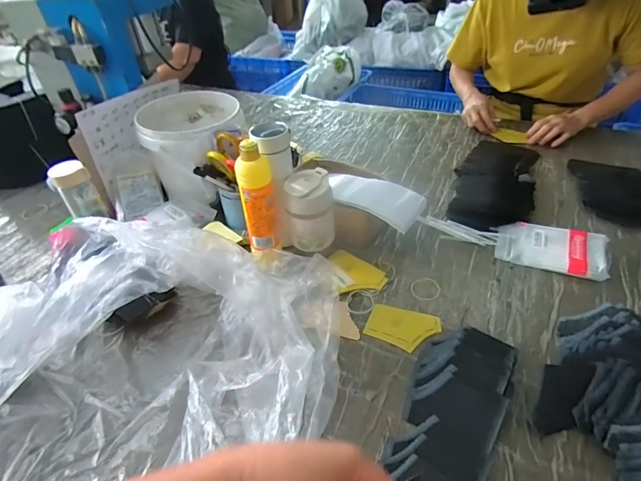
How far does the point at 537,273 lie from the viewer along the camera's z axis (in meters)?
0.645

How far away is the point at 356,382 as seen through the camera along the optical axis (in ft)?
1.694

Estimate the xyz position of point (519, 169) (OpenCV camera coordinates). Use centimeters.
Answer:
(45.1, -16.1, 86.2)

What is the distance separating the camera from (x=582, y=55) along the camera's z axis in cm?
93.2

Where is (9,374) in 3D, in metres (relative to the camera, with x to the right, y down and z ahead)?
(-0.367, 0.158, 0.449)

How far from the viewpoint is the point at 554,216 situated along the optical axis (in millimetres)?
755

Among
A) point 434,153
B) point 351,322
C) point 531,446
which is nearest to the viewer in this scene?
point 531,446

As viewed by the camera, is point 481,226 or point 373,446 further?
point 481,226

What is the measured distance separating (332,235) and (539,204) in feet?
1.492

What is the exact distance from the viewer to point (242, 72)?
8.150ft

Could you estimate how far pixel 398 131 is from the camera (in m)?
1.058

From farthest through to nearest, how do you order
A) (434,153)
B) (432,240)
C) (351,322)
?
(434,153) > (432,240) > (351,322)

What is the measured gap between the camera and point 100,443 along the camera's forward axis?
1.490 feet

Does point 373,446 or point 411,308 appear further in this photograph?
point 411,308

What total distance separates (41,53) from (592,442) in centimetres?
114.4

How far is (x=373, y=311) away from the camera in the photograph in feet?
1.977

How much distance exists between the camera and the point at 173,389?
499 mm

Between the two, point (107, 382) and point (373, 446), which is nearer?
point (373, 446)

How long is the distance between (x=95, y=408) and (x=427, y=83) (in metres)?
2.205

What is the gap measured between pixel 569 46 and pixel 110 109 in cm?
106.8

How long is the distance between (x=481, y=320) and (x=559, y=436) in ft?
0.574

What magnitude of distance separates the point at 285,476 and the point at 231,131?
1.904 ft

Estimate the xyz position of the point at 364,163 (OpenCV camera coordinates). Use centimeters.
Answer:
(11.1, -19.2, 95.1)
